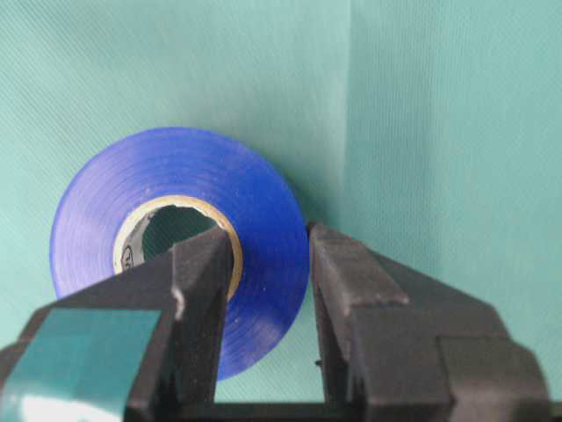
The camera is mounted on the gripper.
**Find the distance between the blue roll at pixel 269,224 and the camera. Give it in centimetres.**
about 14.5 cm

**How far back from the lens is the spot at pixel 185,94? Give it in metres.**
about 0.185 m

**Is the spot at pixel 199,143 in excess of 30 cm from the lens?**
no

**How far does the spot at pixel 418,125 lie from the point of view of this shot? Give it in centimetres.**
about 18.0 cm

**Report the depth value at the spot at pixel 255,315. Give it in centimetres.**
about 14.8 cm

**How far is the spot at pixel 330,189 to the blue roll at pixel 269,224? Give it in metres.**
about 0.044 m

